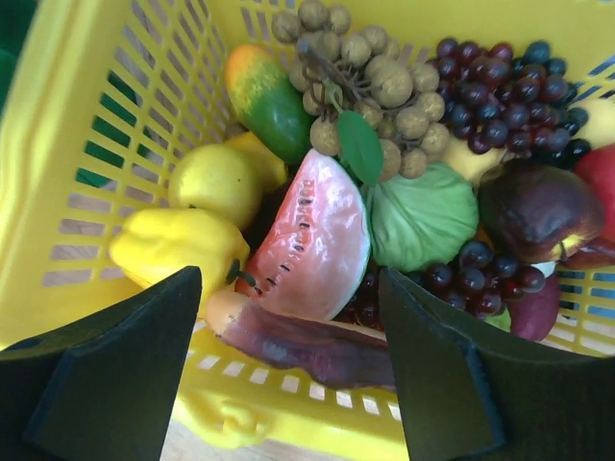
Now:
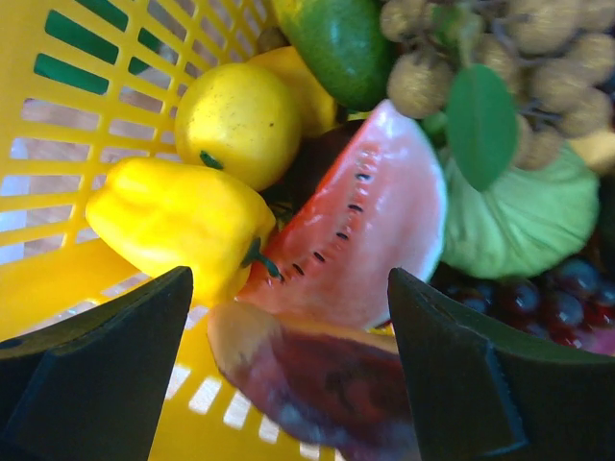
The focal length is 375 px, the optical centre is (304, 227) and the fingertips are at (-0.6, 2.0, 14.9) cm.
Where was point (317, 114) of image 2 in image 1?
[274, 175]
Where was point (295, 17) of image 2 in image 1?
[247, 109]
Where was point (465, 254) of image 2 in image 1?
[393, 252]
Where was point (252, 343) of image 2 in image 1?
[240, 311]
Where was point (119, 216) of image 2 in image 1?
[134, 248]
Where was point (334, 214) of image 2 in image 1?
[291, 233]
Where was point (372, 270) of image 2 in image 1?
[324, 270]
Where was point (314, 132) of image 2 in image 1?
[272, 187]
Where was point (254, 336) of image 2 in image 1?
[241, 307]
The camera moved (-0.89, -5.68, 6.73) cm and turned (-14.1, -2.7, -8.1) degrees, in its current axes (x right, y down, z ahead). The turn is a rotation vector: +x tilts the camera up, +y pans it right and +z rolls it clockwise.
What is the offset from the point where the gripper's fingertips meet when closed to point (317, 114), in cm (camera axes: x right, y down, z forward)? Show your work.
In image 1: (274, 175)
Lens distortion: small
With the camera's turn undone = (274, 175) rotated by (14.1, 2.7, 8.1) degrees = (305, 73)
Parallax in y = 73 − 114 = -41 px
Pixels from centre = 73 − 227 = -154 px
Depth = (focal length × move down − pixels from centre × move ahead) ÷ parallax = (375 × (-5.68) − (-154) × 6.73) ÷ (-41) = (-2130 − (-1036.42)) ÷ (-41) = -1093.58 ÷ (-41) = 26.7 cm
Right of the camera = (x − centre x) × depth ÷ focal length = (317 − 304) × 26.7 ÷ 375 = 0.9 cm
Down from the camera = (y − centre y) × depth ÷ focal length = (114 − 227) × 26.7 ÷ 375 = -8.0 cm
Offset = (right, down, depth) − fingertips = (0.9, -8.0, 26.7) − (-0.6, 2.0, 14.9) = (1.5, -10.0, 11.8) cm
If I closed now, would that point be between the fingertips? no
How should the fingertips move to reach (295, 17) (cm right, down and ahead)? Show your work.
In image 1: (247, 109)
Lens distortion: small
With the camera's turn undone = (247, 109) rotated by (14.1, 2.7, 8.1) degrees = (285, -9)
Parallax in y = -9 − 17 = -26 px
Pixels from centre = -9 − 227 = -236 px
Depth = (focal length × move down − pixels from centre × move ahead) ÷ parallax = (375 × (-5.68) − (-236) × 6.73) ÷ (-26) = (-2130 − (-1588.28)) ÷ (-26) = -541.72 ÷ (-26) = 20.8 cm
Right of the camera ≈ -0.5 cm
Down from the camera ≈ -11.8 cm
Offset = (right, down, depth) − fingertips = (-0.5, -11.8, 20.8) − (-0.6, 2.0, 14.9) = (0.1, -13.8, 5.9) cm
If I closed now, would that point be between the fingertips? no
